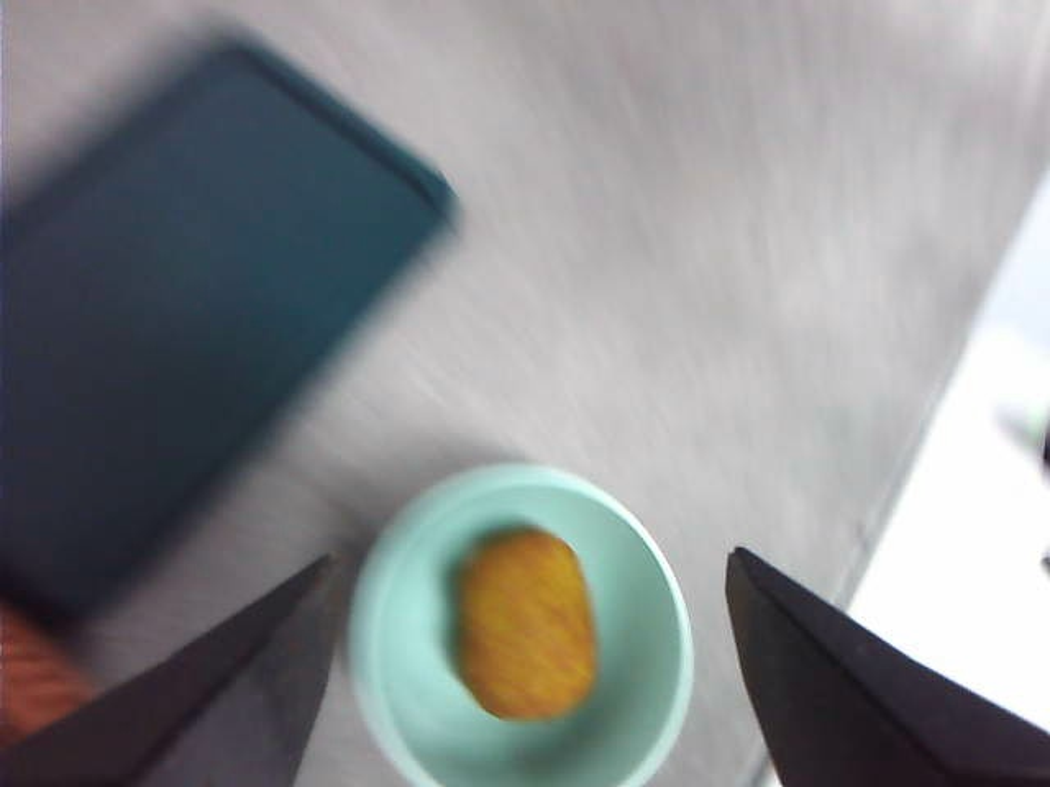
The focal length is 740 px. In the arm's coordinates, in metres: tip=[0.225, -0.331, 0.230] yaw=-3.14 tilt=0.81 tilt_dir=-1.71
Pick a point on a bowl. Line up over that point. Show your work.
Bowl: at (392, 640)
Where the gripper would land: (474, 671)
Error right in the picture ≈ -0.031 m
Error up in the picture ≈ 0.013 m
Picture right, in the arm's axes = (cos(yaw), sin(yaw)) = (cos(-3.14), sin(-3.14)) = (-1.000, -0.002)
Picture up, in the arm's axes = (-sin(yaw), cos(yaw)) = (0.002, -1.000)
Move = error right · picture right + error up · picture up = -0.031 · (-1.000, -0.002) + 0.013 · (0.002, -1.000) = (0.031, -0.013) m
Goal = tip + move = (0.225, -0.331) + (0.031, -0.013) = (0.256, -0.344) m
Distance to move = √(0.031² + (-0.013)²) = 0.034 m
Lined up already (within 0.02 m)? 0.034 ≥ 0.02, so no
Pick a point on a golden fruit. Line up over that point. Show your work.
Golden fruit: at (525, 623)
Where the gripper would land: (474, 671)
Error right in the picture ≈ 0.018 m
Error up in the picture ≈ 0.016 m
Picture right, in the arm's axes = (cos(yaw), sin(yaw)) = (cos(-3.14), sin(-3.14)) = (-1.000, -0.002)
Picture up, in the arm's axes = (-sin(yaw), cos(yaw)) = (0.002, -1.000)
Move = error right · picture right + error up · picture up = 0.018 · (-1.000, -0.002) + 0.016 · (0.002, -1.000) = (-0.018, -0.016) m
Goal = tip + move = (0.225, -0.331) + (-0.018, -0.016) = (0.207, -0.347) m
Distance to move = √((-0.018)² + (-0.016)²) = 0.024 m
Lined up already (within 0.02 m)? 0.024 ≥ 0.02, so no
